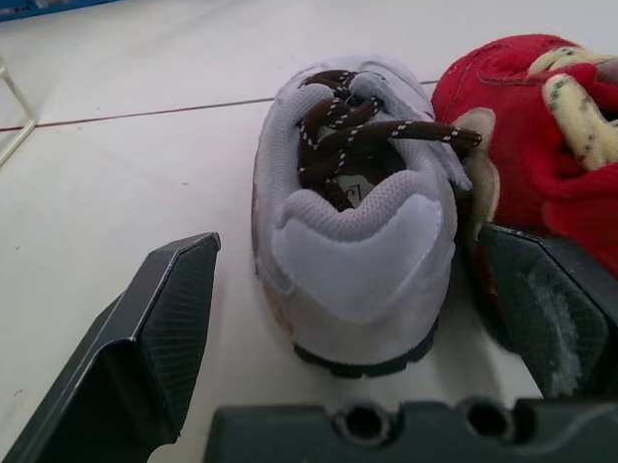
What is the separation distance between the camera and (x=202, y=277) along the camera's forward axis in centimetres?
8.6

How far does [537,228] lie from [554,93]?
3.2 cm

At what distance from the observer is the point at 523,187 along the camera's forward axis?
95mm

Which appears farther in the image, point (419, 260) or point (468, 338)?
point (468, 338)

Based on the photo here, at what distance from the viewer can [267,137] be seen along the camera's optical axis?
10.8cm

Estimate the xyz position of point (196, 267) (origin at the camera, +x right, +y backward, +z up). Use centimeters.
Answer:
(-2.4, -8.4, -0.8)

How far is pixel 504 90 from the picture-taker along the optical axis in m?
0.107

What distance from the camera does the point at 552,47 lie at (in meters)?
0.115

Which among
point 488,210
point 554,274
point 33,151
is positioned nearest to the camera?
point 554,274

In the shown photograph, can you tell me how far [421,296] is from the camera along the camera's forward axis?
0.087 meters

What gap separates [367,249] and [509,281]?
32 mm

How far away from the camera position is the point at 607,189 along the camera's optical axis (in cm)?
8.1

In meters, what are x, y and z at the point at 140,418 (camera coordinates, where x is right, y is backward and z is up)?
(-0.028, -0.064, -0.031)

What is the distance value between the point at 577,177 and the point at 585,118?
13 mm

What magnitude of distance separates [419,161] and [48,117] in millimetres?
250

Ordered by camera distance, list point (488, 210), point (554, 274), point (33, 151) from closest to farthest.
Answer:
point (554, 274) < point (488, 210) < point (33, 151)

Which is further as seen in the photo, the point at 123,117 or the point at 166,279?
the point at 123,117

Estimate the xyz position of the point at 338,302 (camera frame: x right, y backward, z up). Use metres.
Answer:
(0.006, -0.083, -0.015)

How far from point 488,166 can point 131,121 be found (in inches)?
7.74

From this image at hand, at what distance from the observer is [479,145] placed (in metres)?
0.107

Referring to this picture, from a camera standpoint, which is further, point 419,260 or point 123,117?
point 123,117

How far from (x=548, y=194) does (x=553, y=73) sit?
33 millimetres

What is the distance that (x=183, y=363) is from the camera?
73mm
